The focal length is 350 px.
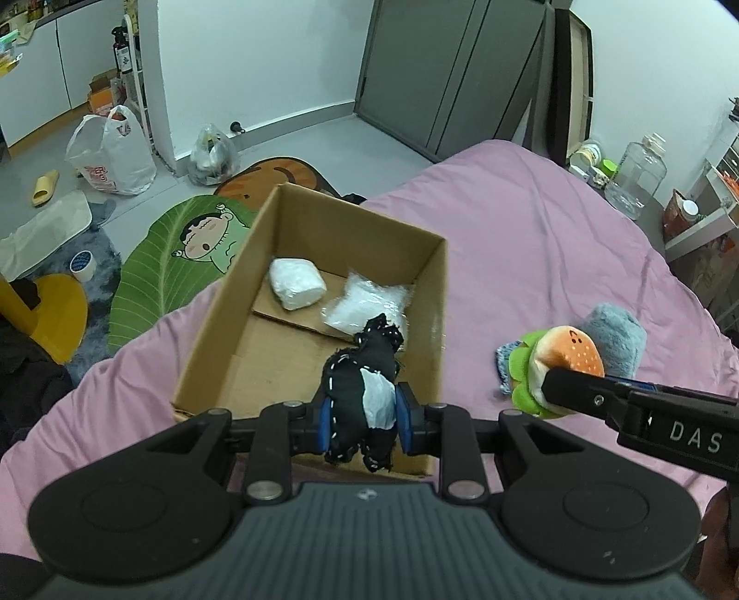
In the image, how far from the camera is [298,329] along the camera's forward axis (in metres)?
0.31

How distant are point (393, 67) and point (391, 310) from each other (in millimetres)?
1403

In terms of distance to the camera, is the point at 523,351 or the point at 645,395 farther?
the point at 523,351

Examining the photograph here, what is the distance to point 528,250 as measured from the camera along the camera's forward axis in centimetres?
43.2

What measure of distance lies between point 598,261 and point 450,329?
315 mm

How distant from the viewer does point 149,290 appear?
0.80 metres

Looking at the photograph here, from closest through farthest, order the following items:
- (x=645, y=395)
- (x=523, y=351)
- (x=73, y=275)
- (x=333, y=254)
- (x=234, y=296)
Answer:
1. (x=645, y=395)
2. (x=523, y=351)
3. (x=234, y=296)
4. (x=333, y=254)
5. (x=73, y=275)

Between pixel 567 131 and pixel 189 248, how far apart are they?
1.06 metres

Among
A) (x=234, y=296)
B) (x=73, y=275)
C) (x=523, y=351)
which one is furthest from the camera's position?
(x=73, y=275)

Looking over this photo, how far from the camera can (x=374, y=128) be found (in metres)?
1.47

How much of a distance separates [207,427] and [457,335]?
0.29m

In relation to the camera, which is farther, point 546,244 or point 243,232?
point 243,232

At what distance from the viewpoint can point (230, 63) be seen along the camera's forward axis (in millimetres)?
890

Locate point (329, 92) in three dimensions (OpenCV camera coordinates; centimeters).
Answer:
(-16.3, -97.3, 132.5)

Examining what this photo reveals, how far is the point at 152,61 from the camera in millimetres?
735

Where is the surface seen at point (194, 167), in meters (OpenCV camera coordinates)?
(-0.591, -0.482, 1.007)

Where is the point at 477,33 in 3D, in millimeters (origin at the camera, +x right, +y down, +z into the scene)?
(402, -988, 892)

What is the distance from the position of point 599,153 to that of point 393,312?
2.875ft

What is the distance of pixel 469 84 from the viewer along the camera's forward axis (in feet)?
3.46

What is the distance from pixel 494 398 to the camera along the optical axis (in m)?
0.31

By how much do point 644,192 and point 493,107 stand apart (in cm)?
68.5

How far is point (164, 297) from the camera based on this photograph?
0.80m

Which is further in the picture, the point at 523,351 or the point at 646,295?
the point at 646,295
